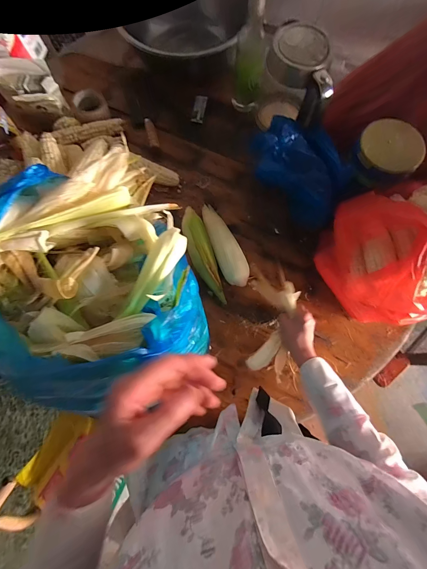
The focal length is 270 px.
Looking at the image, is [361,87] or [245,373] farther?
[361,87]

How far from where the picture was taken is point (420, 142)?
52.1 centimetres

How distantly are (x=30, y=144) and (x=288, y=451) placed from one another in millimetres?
823

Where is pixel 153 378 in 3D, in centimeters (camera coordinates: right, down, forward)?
(-5.5, 8.5, 24.5)

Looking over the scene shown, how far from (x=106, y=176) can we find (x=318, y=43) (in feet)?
1.733

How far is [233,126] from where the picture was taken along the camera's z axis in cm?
82.9

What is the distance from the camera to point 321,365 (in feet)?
1.605

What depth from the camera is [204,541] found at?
0.672 ft

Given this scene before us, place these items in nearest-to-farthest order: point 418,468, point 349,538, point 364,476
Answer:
point 349,538
point 364,476
point 418,468

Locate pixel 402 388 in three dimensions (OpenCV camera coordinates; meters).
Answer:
(0.919, 0.503, 1.317)

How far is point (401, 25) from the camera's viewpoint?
0.859 metres

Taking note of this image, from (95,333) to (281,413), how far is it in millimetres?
377

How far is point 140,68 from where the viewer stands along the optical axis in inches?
32.17

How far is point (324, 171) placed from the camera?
1.766ft

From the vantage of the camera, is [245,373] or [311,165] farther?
[245,373]

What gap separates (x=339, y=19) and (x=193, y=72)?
0.599 meters

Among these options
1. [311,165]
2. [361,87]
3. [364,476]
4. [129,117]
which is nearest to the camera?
[364,476]

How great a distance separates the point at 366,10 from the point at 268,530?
1371 millimetres

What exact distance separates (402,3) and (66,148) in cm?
109.7

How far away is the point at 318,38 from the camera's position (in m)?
0.565

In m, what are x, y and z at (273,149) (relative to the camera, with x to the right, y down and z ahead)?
(0.124, -0.280, 0.562)

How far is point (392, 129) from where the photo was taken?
0.521 meters

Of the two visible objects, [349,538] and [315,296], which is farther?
[315,296]
